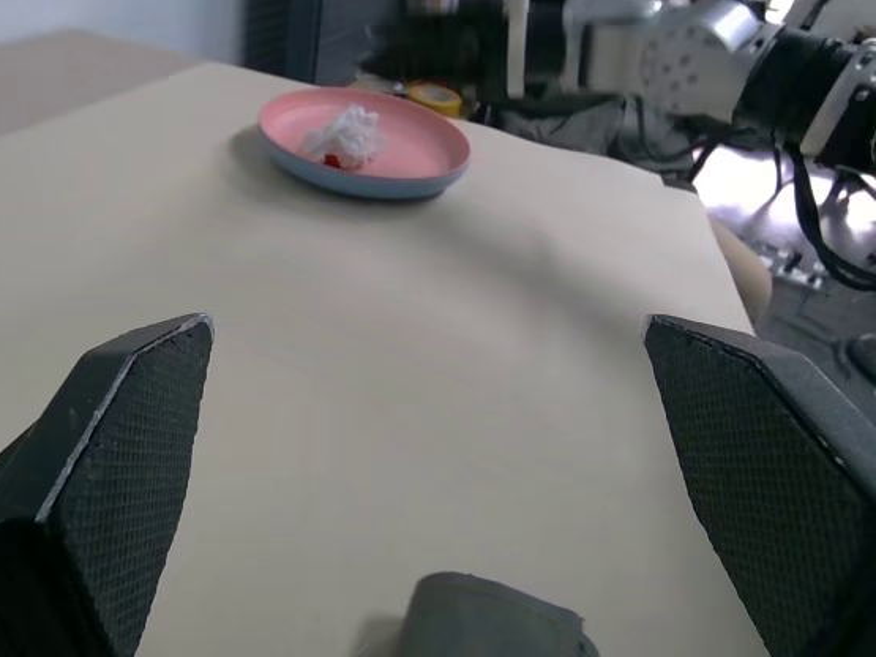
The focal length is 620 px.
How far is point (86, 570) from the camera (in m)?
0.061
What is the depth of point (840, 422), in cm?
6.5
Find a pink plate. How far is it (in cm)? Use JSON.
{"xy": [425, 155], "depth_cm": 58.3}
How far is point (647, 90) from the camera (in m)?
0.386
